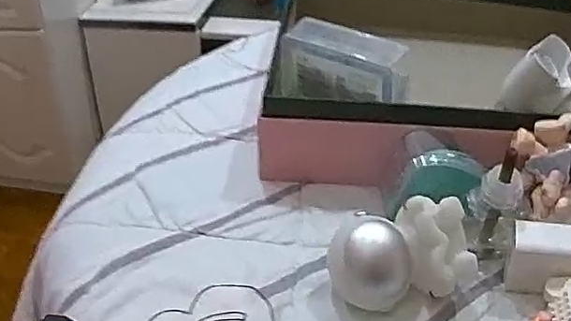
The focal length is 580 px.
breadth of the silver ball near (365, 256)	4 cm
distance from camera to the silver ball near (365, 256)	27 cm
